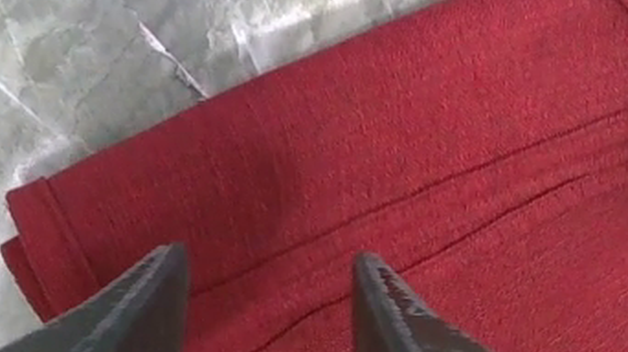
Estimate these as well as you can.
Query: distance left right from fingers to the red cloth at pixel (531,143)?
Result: right by 7.9 centimetres
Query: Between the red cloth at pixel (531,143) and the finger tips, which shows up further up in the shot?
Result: the red cloth at pixel (531,143)
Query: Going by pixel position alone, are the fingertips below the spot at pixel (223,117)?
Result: yes
